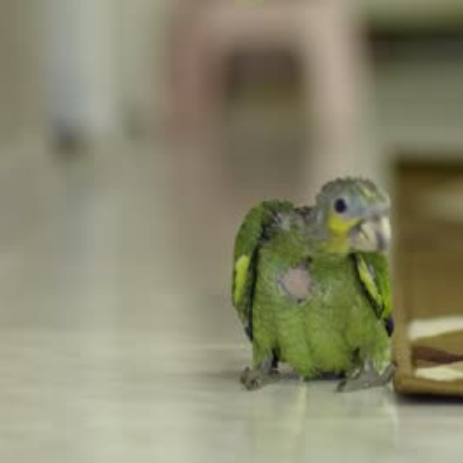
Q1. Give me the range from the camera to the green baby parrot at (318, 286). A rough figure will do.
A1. approximately 194 cm

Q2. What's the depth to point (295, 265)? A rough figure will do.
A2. approximately 194 cm

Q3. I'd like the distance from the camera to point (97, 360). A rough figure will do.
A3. approximately 216 cm

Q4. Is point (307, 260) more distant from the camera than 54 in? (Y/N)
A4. Y

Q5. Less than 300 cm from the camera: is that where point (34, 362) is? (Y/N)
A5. Y

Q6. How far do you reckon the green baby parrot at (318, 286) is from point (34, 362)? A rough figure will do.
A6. approximately 34 cm

